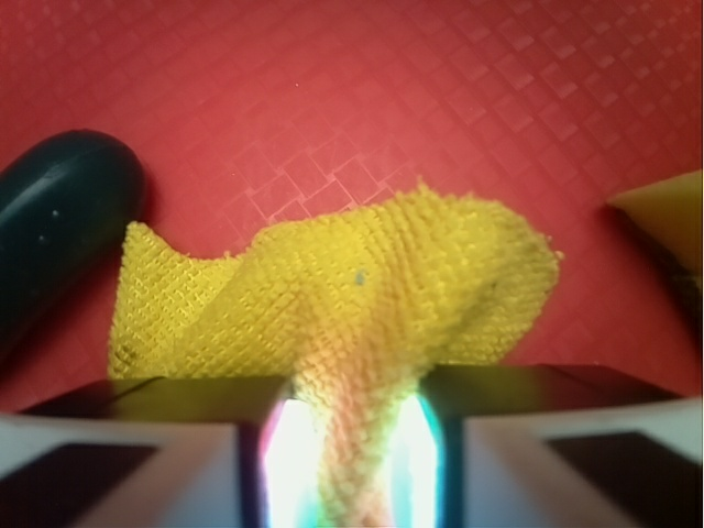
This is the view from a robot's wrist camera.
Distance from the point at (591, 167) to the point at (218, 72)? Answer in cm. It's about 10.5 cm.
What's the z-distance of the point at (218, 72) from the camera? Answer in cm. 9.5 cm from the camera.
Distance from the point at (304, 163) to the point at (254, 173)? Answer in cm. Straight line: 1.3 cm.
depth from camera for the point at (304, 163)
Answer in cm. That's 9.3 cm.
